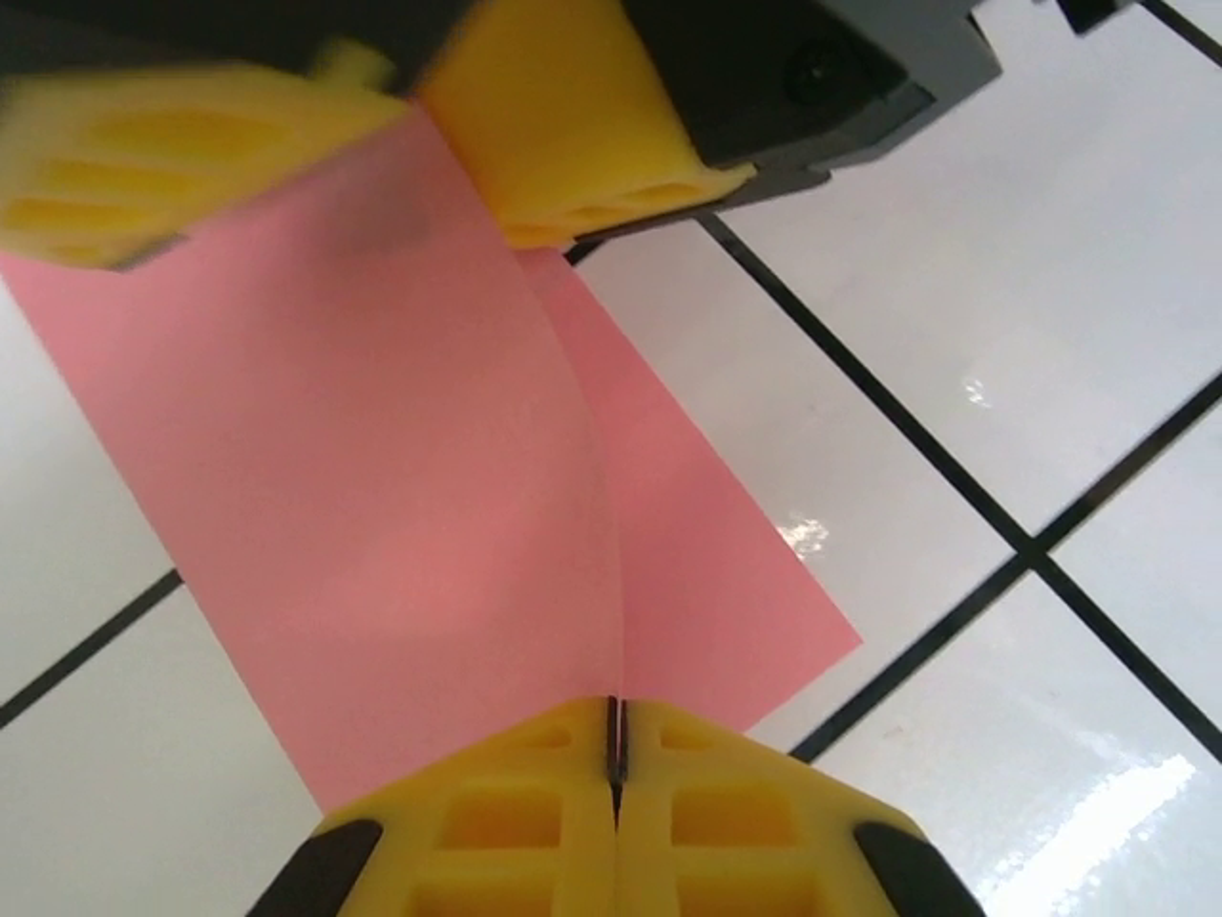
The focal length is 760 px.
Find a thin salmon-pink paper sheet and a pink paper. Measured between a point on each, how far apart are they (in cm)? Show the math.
Thin salmon-pink paper sheet: pixel (426, 491), depth ≈ 14.8 cm
Pink paper: pixel (732, 629), depth ≈ 13.7 cm
Offset in the image plane ≈ 6.3 cm
Depth offset = 14.8 − 13.7 = 1.1 cm
Total distance = √(offset in the image plane² + depth offset²) = √(6.3² + 1.1²) = 6.4 cm
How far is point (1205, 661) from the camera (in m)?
0.129
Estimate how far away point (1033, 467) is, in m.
0.138
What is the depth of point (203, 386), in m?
0.157
